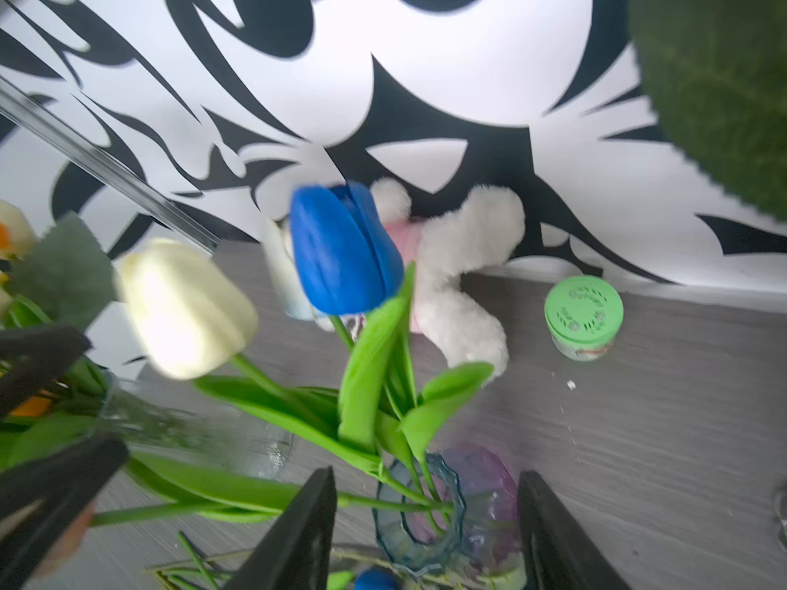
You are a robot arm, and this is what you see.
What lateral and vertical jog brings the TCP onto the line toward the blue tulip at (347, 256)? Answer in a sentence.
It needs 2.8 cm left and 5.4 cm up.
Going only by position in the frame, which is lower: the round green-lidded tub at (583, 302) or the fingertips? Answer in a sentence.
The fingertips are lower in the frame.
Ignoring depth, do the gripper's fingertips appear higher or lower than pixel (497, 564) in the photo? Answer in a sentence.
The gripper's fingertips are higher in the photo.
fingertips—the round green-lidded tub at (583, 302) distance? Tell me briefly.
Roughly 26.3 cm.
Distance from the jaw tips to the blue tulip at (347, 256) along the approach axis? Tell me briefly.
3.0 cm from the fingertips.
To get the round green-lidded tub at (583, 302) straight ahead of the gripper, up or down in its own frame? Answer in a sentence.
The gripper should go down.
